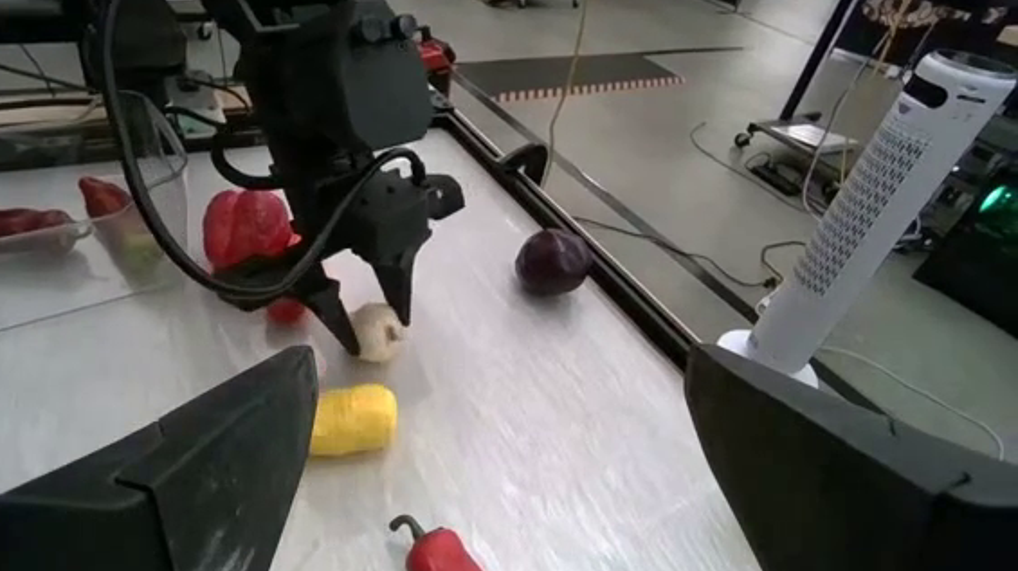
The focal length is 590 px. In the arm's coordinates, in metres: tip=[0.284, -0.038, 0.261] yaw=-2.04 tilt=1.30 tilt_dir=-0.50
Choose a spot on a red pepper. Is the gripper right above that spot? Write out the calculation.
Red pepper: at (444, 568)
Going straight down, the gripper lands: below the picture
Error right in the picture ≈ 0.012 m
Error up in the picture ≈ 0.085 m
Picture right, in the arm's axes = (cos(yaw), sin(yaw)) = (cos(-2.04), sin(-2.04)) = (-0.452, -0.892)
Picture up, in the arm's axes = (-sin(yaw), cos(yaw)) = (0.892, -0.452)
Move = error right × picture right + error up × picture up = 0.012 × (-0.452, -0.892) + 0.085 × (0.892, -0.452) = (0.070, -0.049) m
Target = tip + move = (0.284, -0.038) + (0.070, -0.049) = (0.354, -0.087) m
Distance to move = √(0.070² + (-0.049)²) = 0.085 m
Lined up (within 0.02 m)? 0.085 ≥ 0.02, so no
